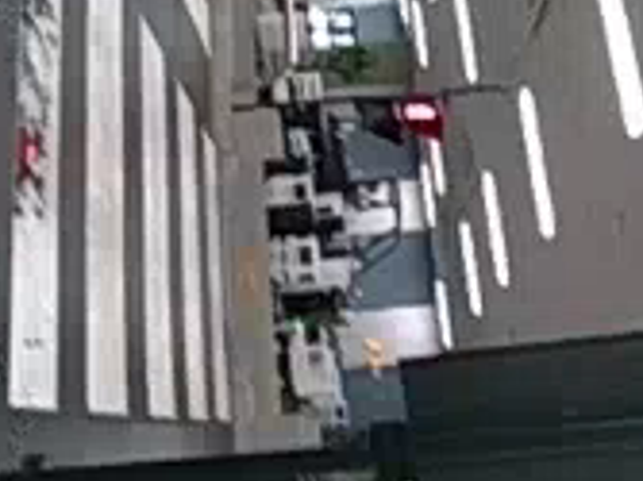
Depth of the surface at <571, 32> minus depth of the surface at <602, 379>? Answer in centimetres. Roughly is fine. Just the number. 386
How far away does the surface at <309, 298> sit from the point where this was shot? Answer in centimetres. Roughly is fine. Just the number. 936
Who's closer to the camera, the surface at <448, 167> or the surface at <205, 148>? surface at <205, 148>
200 centimetres — is the surface at <179, 240> closer than that to the camera? Write 1 for yes and 0 for no. 0
